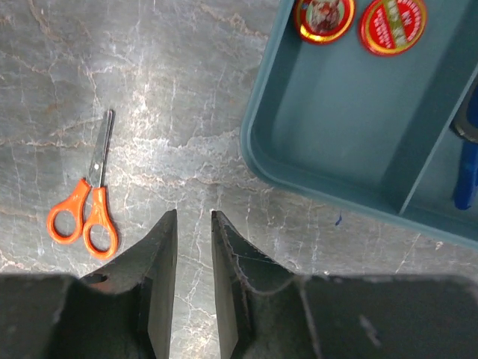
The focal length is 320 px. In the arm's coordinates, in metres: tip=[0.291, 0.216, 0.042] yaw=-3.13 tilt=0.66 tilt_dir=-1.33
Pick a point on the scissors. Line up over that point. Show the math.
Scissors: pixel (72, 206)
Where the gripper would land: (204, 196)
Gap right in the picture: about -0.082 m
Gap up in the picture: about -0.010 m
Picture right, in the arm's axes = (cos(yaw), sin(yaw)) = (cos(-3.13), sin(-3.13)) = (-1.000, -0.012)
Picture up, in the arm's axes = (-sin(yaw), cos(yaw)) = (0.012, -1.000)
Move = gap right * picture right + gap up * picture up = -0.082 * (-1.000, -0.012) + (-0.010) * (0.012, -1.000) = (0.082, 0.011) m
Target = tip + move = (0.291, 0.216) + (0.082, 0.011) = (0.373, 0.227) m
Distance to move = sqrt(0.082^2 + 0.011^2) = 0.083 m
Lined up before the move (within 0.02 m)? 0.083 >= 0.02, so no
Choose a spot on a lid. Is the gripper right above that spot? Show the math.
Lid: pixel (395, 18)
Where the gripper would land: (204, 196)
Gap right in the picture: about 0.083 m
Gap up in the picture: about 0.086 m
Picture right, in the arm's axes = (cos(yaw), sin(yaw)) = (cos(-3.13), sin(-3.13)) = (-1.000, -0.012)
Picture up, in the arm's axes = (-sin(yaw), cos(yaw)) = (0.012, -1.000)
Move = gap right * picture right + gap up * picture up = 0.083 * (-1.000, -0.012) + 0.086 * (0.012, -1.000) = (-0.082, -0.087) m
Target = tip + move = (0.291, 0.216) + (-0.082, -0.087) = (0.209, 0.129) m
Distance to move = sqrt((-0.082)^2 + (-0.087)^2) = 0.120 m
Lined up (within 0.02 m)? 0.120 >= 0.02, so no
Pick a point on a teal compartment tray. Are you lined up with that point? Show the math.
Teal compartment tray: pixel (349, 141)
Where the gripper would land: (204, 196)
Gap right in the picture: about 0.072 m
Gap up in the picture: about 0.032 m
Picture right, in the arm's axes = (cos(yaw), sin(yaw)) = (cos(-3.13), sin(-3.13)) = (-1.000, -0.012)
Picture up, in the arm's axes = (-sin(yaw), cos(yaw)) = (0.012, -1.000)
Move = gap right * picture right + gap up * picture up = 0.072 * (-1.000, -0.012) + 0.032 * (0.012, -1.000) = (-0.072, -0.033) m
Target = tip + move = (0.291, 0.216) + (-0.072, -0.033) = (0.219, 0.183) m
Distance to move = sqrt((-0.072)^2 + (-0.033)^2) = 0.079 m
Lined up (within 0.02 m)? 0.079 >= 0.02, so no
